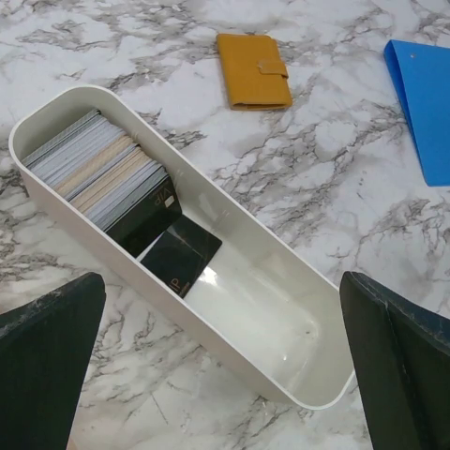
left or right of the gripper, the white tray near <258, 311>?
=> From what I can see, right.
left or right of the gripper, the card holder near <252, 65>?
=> From what I can see, right.
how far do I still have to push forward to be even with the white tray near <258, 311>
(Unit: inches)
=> Roughly 4.7 inches ahead of the tips.
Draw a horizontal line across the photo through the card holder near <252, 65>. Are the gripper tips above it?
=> No.
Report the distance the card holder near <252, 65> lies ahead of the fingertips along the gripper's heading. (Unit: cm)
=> 39.0 centimetres forward.
